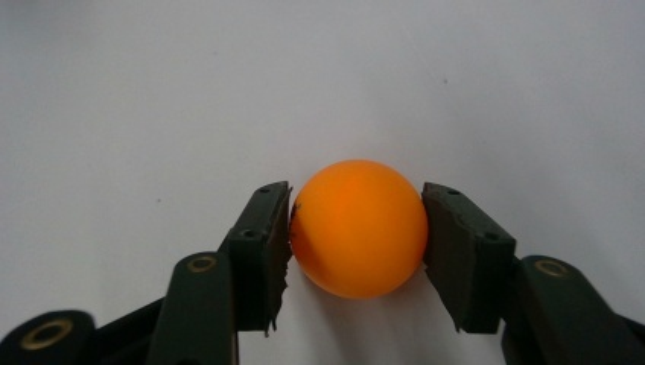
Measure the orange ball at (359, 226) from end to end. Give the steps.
True size: about 3.4 cm
Edge pixels: (359, 160), (359, 297)
Size in the image = 297 - 160 = 137 px
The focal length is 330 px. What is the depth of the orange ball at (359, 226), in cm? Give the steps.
Depth = focal length * true size / size in the image = 330 * 3.4 / 137 = 8.2 cm
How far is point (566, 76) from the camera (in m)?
0.13
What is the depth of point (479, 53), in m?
0.13
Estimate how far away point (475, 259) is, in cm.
6.7
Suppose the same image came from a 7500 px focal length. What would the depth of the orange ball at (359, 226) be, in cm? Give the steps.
Depth = focal length * true size / size in the image = 7500 * 3.4 / 137 = 186.1 cm
